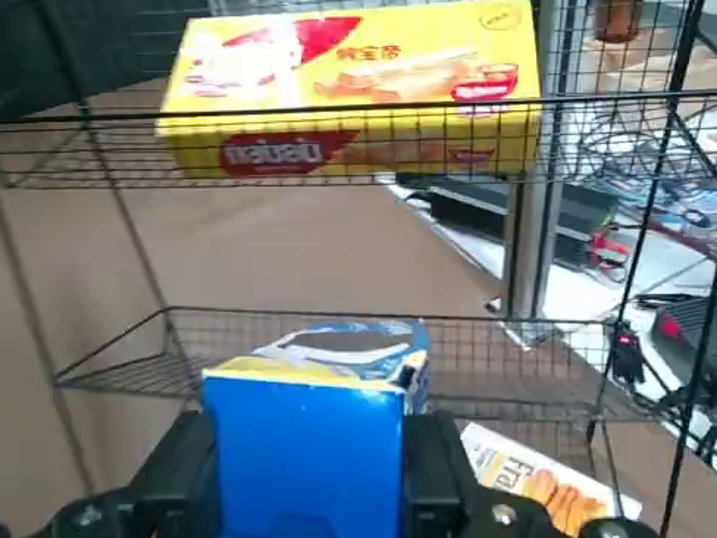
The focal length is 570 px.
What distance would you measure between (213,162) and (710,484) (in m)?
0.520

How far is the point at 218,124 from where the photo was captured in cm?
29.0

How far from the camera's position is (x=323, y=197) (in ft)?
3.183

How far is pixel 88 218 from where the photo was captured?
99.5 centimetres

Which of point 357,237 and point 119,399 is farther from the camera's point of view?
point 357,237

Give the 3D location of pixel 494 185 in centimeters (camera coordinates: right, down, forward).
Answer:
(20.2, -12.4, 84.5)

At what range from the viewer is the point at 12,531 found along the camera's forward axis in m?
0.549

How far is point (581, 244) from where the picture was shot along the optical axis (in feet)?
2.437

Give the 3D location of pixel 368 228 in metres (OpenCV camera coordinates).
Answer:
(0.015, -0.063, 0.887)

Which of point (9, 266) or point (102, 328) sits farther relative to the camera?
point (9, 266)

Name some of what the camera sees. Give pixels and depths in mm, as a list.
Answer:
- Oreos [304,471]: 123 mm

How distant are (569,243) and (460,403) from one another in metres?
0.287

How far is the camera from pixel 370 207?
0.932m

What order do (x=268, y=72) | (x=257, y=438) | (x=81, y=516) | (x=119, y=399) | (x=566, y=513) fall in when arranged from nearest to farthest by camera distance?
1. (x=81, y=516)
2. (x=257, y=438)
3. (x=268, y=72)
4. (x=566, y=513)
5. (x=119, y=399)

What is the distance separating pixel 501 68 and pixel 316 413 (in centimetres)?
22.1

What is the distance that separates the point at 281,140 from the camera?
0.292 m

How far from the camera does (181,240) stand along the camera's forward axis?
91.4 centimetres

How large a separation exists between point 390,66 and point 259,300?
1.727 feet
